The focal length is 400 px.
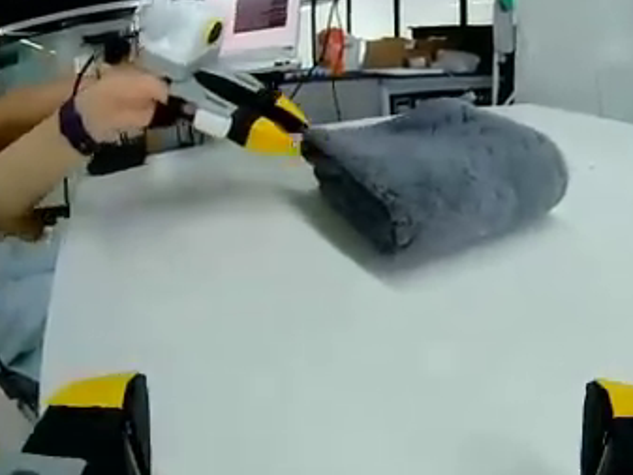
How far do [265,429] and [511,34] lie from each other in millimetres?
2854

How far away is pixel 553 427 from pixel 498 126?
0.850 feet

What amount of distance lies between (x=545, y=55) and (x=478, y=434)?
2837 millimetres

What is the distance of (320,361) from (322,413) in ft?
0.111

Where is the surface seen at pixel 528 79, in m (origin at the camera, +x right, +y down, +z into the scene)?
(1.481, -1.096, 2.332)

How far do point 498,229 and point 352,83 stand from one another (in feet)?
6.340

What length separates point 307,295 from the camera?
0.796 feet

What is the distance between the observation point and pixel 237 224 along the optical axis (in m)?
0.347

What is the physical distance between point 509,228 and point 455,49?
3.048 meters

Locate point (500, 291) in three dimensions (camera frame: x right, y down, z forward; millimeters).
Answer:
(112, 36, 223)

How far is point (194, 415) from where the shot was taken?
15.9 cm

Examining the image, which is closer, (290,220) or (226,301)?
(226,301)

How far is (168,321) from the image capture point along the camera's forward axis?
0.223 m

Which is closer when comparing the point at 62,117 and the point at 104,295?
the point at 104,295

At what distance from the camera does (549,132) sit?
64.6 cm

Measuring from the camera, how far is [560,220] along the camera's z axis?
30.3cm

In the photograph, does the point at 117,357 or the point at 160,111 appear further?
the point at 160,111

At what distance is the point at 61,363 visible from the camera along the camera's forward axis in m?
0.185

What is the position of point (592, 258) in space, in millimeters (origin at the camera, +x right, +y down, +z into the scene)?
(202, 21, 241)

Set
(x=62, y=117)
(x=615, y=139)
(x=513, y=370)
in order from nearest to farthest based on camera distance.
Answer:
(x=513, y=370)
(x=62, y=117)
(x=615, y=139)

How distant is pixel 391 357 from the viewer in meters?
0.187

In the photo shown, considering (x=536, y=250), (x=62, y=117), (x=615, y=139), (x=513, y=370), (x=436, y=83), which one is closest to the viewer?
(x=513, y=370)

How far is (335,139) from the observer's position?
1.067ft
